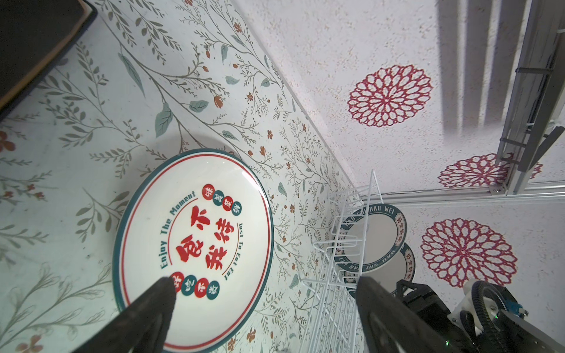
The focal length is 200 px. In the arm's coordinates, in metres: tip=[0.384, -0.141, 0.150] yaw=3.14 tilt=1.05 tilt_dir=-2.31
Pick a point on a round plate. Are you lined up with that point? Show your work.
Round plate: pixel (195, 232)
Where the gripper would land if lowered straight down: (143, 258)
Offset right in the image ≈ 0.051 m
Offset up in the image ≈ 0.021 m
Image right, in the arm's axes = (cos(yaw), sin(yaw)) = (cos(3.14), sin(3.14)) = (-1.000, 0.002)
Image up, in the arm's axes = (-sin(yaw), cos(yaw)) = (-0.002, -1.000)
Move = offset right × image right + offset up × image up = 0.051 × (-1.000, 0.002) + 0.021 × (-0.002, -1.000) = (-0.051, -0.021) m
New position = tip + move = (0.384, -0.141) + (-0.051, -0.021) = (0.333, -0.162) m
Length of the move = √((-0.051)² + (-0.021)²) = 0.055 m
Lined up (within 0.02 m)? 0.055 ≥ 0.02, so no
